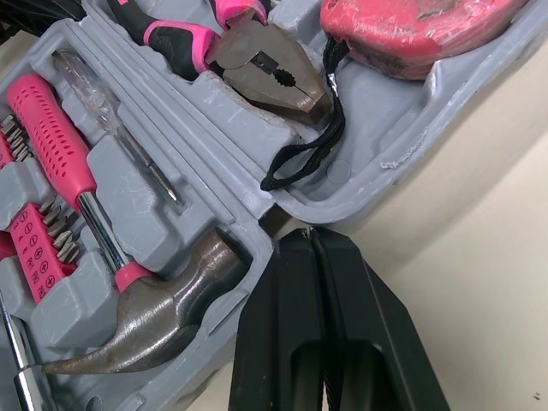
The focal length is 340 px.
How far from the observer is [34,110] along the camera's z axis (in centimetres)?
16.9

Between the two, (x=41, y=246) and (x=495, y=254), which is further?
(x=41, y=246)

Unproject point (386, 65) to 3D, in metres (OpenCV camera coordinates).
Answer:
(0.035, -0.044, 0.105)

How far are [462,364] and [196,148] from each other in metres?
0.103

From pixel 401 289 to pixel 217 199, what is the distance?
0.202 feet

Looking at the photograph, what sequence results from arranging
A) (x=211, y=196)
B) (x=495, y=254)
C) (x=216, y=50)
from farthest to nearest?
(x=216, y=50)
(x=211, y=196)
(x=495, y=254)

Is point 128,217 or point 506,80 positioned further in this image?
point 128,217

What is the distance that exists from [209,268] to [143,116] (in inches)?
2.86

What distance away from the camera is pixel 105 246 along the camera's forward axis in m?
0.125

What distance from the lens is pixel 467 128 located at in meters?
0.101

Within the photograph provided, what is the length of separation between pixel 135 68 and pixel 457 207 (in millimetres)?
139

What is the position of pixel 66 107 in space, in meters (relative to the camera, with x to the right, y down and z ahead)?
(-0.107, -0.051, 0.172)

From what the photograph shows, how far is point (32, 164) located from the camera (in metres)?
0.158

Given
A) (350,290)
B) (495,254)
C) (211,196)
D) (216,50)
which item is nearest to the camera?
(350,290)

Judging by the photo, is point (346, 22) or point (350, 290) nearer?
point (350, 290)

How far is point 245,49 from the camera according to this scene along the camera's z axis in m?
0.124

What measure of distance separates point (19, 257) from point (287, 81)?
0.129 metres

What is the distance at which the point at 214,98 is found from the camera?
4.85 inches

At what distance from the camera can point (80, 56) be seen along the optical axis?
175mm

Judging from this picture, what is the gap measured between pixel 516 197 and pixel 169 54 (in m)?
0.137

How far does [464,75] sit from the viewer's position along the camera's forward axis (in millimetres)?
89

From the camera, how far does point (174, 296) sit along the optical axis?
104 mm

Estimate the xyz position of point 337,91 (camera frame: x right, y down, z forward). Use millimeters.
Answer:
(22, -39, 114)
